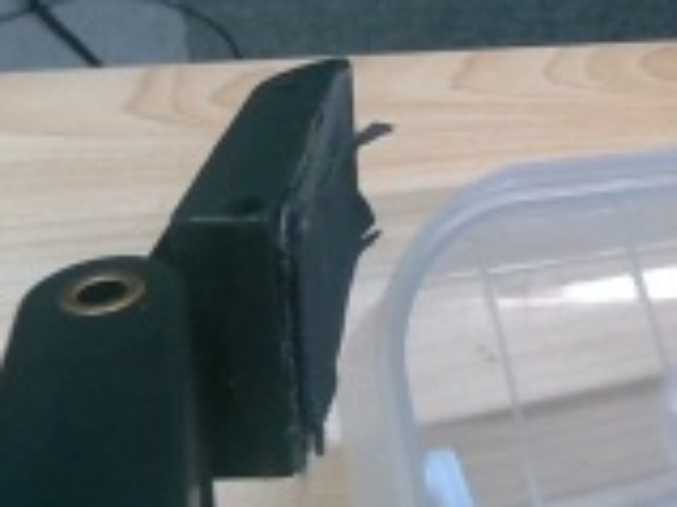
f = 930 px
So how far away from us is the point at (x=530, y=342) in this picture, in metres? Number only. 0.31
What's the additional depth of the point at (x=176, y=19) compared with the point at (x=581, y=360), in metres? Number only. 0.88
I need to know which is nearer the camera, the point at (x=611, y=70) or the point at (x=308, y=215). point at (x=308, y=215)
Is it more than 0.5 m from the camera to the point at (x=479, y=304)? No
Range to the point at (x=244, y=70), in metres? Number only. 0.35
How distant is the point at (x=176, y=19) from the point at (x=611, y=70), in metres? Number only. 0.90
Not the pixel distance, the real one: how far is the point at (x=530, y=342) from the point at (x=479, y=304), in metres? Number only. 0.02
